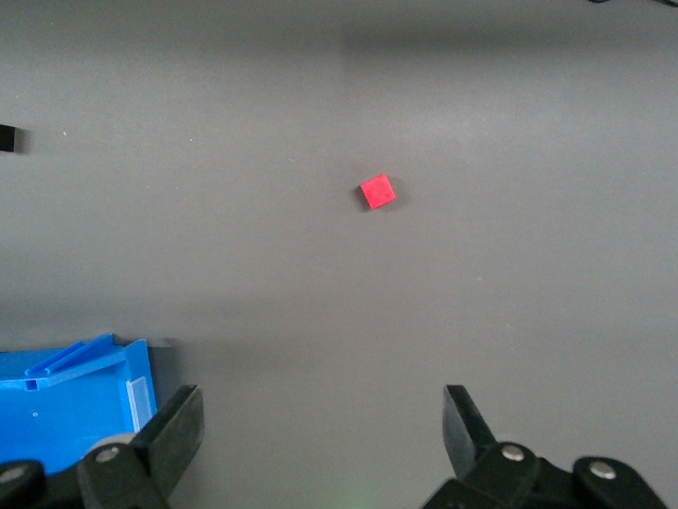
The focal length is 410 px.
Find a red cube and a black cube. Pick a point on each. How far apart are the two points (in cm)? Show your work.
Red cube: pixel (377, 192), depth ≈ 54.2 cm
Black cube: pixel (7, 138), depth ≈ 56.7 cm
Difference in the image plane ≈ 52.0 cm
Depth difference = 56.7 - 54.2 = 2.5 cm
Straight-line distance = sqrt(difference in the image plane^2 + depth difference^2) = sqrt(52.0^2 + 2.5^2) = 52.1 cm
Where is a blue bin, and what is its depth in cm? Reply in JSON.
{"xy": [75, 388], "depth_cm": 62.8}
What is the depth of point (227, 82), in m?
0.552
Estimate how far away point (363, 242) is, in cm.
58.8
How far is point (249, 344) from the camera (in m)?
0.621
